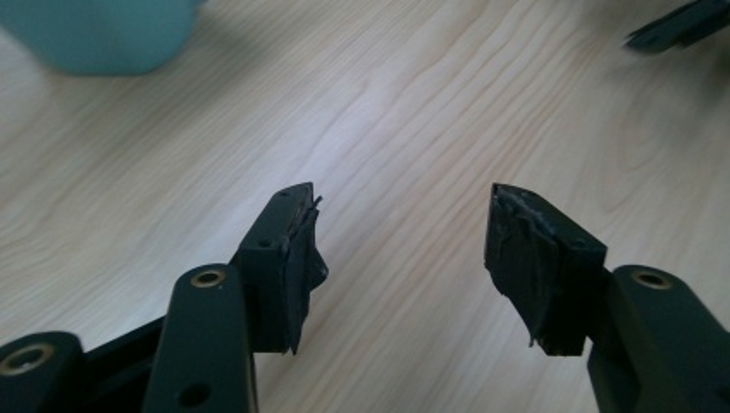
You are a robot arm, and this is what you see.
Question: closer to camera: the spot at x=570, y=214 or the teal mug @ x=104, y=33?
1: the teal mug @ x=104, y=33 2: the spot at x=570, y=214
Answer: 1

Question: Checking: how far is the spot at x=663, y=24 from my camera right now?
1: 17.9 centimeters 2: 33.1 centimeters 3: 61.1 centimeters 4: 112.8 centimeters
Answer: 1

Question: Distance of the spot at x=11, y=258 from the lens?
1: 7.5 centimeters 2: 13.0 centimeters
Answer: 2

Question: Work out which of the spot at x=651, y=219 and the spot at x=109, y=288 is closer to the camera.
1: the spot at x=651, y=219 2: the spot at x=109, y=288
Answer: 2

